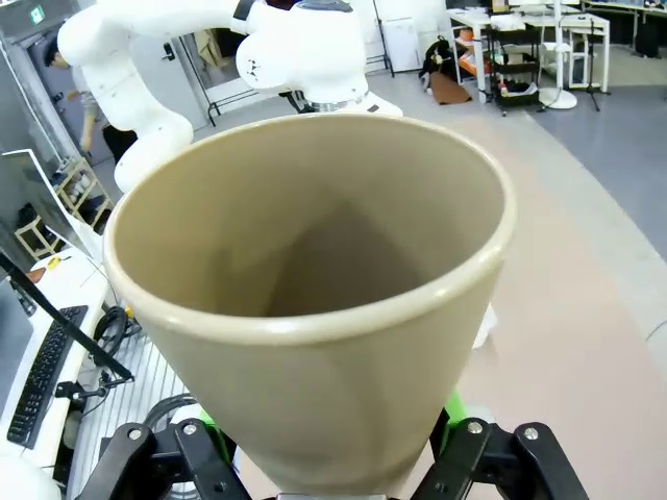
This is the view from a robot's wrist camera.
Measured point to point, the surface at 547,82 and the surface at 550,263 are 306 cm apart.
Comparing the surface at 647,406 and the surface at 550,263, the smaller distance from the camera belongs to the surface at 647,406.
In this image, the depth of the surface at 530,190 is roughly 67 cm.
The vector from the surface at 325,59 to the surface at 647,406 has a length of 60 cm.
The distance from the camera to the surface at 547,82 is 269 cm.
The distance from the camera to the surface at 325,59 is 41 cm.
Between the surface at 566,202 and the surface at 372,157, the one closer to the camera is the surface at 372,157.
